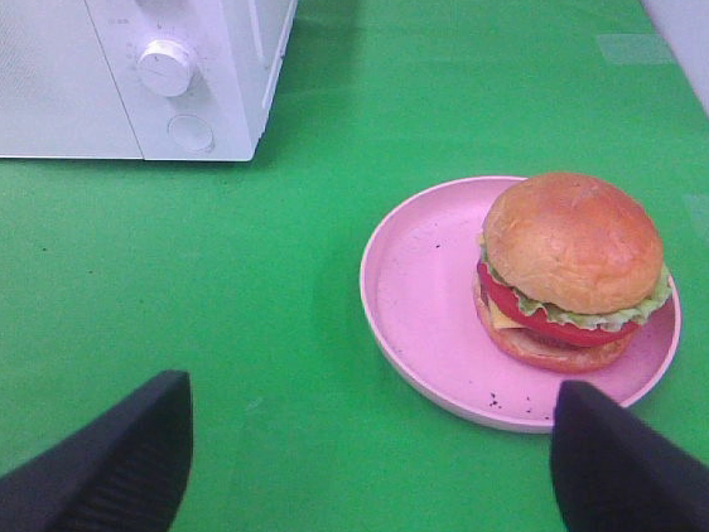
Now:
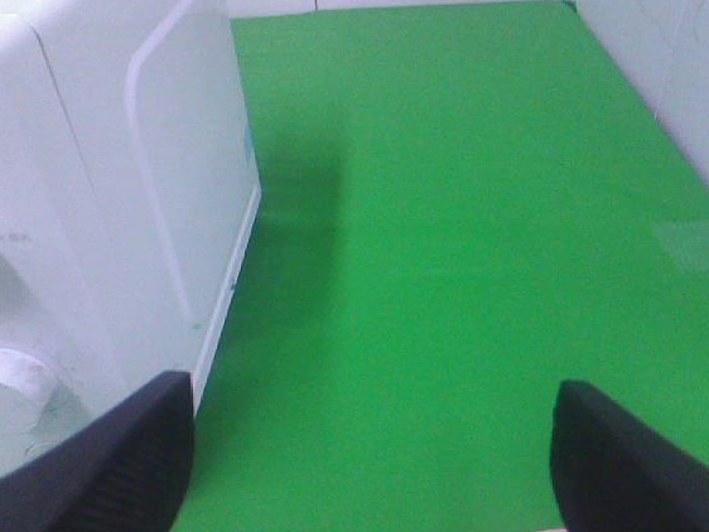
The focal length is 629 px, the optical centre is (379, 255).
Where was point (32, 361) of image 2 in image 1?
[183, 49]
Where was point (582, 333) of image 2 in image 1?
[530, 99]
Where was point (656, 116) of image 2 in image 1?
out of view
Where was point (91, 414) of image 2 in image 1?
[212, 97]
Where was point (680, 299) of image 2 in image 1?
[605, 81]
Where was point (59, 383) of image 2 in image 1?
[196, 68]
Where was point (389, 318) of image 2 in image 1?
[393, 86]
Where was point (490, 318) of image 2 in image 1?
[466, 88]
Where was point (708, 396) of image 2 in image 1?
[607, 135]
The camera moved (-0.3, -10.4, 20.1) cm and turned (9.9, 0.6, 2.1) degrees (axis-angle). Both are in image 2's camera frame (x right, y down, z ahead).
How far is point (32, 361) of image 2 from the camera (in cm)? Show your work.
Match in image 1: (183, 49)
Lens distortion: small
Without the rotation = (183, 49) rotated by (-9.9, -0.6, -2.1) degrees = (178, 171)
Shift in y = 171 - 361 = -190 px
Pixels from centre = 171 - 255 = -84 px
Depth = (focal length * move down - pixels from centre * move ahead) / shift = (629 * (-10.4) - (-84) * 20.1) / (-190) = (-6541.6 - (-1688.4)) / (-190) = -4853.2 / (-190) = 25.5 cm
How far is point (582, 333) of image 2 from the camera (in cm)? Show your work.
Match in image 1: (530, 99)
Lens distortion: small
Without the rotation = (530, 99) rotated by (-9.9, -0.6, -2.1) degrees = (515, 206)
Shift in y = 206 - 333 = -127 px
Pixels from centre = 206 - 255 = -49 px
Depth = (focal length * move down - pixels from centre * move ahead) / shift = (629 * (-10.4) - (-49) * 20.1) / (-127) = (-6541.6 - (-984.9)) / (-127) = -5556.7 / (-127) = 43.8 cm
